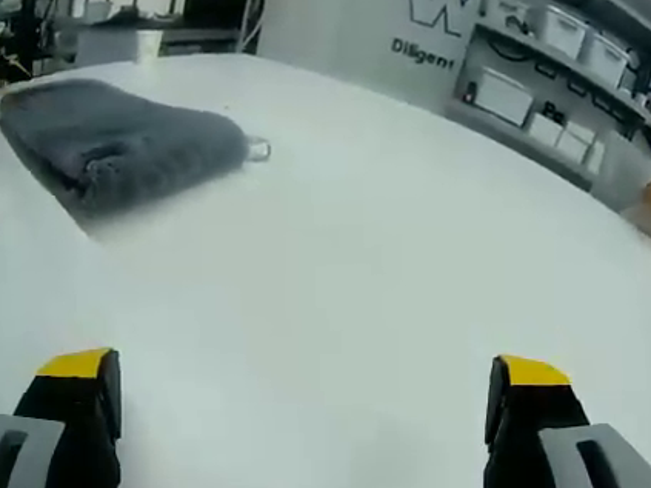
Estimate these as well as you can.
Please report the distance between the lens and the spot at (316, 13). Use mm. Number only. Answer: 2133
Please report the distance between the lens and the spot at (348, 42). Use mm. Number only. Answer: 2228
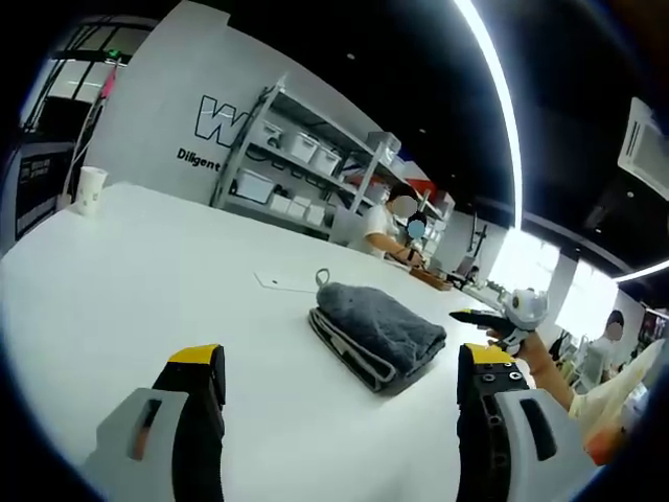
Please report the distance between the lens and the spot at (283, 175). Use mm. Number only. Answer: 2623
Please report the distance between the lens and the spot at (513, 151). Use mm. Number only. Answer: 1851
